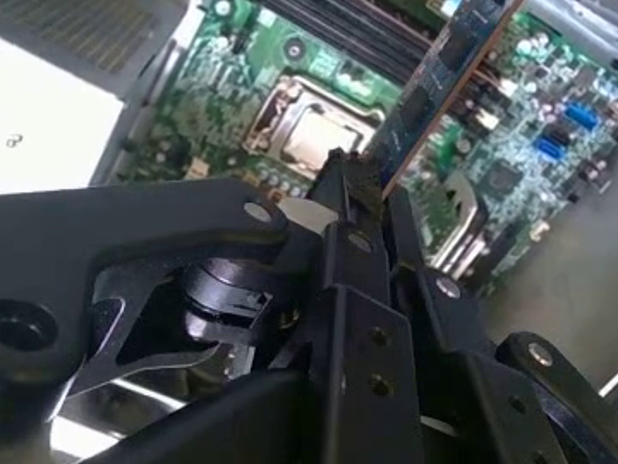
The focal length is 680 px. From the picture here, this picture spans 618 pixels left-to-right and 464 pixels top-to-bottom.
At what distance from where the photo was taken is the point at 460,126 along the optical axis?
384mm

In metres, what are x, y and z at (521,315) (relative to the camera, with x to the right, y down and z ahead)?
(0.132, 0.052, 0.416)

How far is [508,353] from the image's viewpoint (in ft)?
0.361

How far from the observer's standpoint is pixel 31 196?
3.41 inches

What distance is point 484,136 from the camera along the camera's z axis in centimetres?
37.8

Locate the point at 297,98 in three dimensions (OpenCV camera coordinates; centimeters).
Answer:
(-0.6, -7.4, 37.9)

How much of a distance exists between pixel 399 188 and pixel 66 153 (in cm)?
14.1

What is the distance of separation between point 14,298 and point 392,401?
1.72 inches

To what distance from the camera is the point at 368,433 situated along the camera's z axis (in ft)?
0.242

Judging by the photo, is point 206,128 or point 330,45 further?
point 206,128

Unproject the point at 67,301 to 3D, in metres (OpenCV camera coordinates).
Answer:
(-0.026, 0.008, 0.075)

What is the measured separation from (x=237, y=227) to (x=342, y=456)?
0.045 metres

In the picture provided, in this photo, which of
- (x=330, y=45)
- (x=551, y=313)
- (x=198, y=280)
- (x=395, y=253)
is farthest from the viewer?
(x=551, y=313)

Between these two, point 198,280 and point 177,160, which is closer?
point 198,280

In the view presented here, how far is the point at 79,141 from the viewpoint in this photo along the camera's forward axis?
24.5 centimetres

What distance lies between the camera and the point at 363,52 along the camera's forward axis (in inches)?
14.39

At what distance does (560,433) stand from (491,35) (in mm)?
79

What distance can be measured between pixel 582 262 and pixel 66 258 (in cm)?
35.6

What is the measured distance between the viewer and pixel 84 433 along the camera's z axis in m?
0.295

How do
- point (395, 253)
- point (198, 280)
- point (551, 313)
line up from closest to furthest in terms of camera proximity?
point (198, 280)
point (395, 253)
point (551, 313)

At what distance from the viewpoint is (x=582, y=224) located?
397mm

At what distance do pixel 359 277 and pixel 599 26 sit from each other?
1.069ft

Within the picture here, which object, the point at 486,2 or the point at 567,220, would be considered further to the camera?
the point at 567,220
